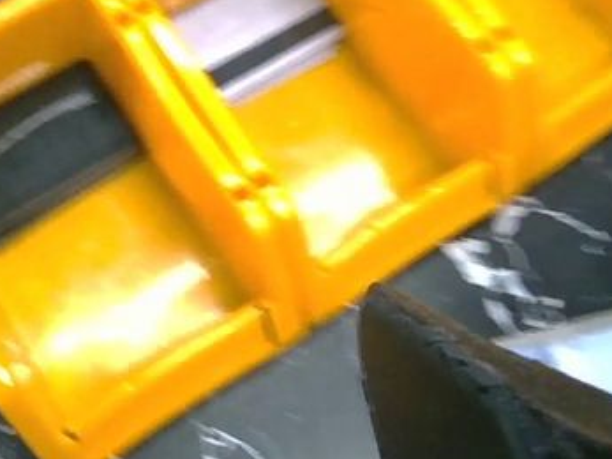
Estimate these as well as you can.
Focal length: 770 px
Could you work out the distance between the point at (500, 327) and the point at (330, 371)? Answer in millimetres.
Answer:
84 millimetres.
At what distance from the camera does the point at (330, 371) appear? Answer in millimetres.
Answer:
360 millimetres.
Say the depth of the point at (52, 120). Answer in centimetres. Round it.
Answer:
34 centimetres.
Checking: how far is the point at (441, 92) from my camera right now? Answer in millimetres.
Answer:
366 millimetres.
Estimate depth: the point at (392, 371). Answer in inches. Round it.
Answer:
5 inches.
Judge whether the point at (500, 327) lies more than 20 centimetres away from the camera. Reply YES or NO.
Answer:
YES.
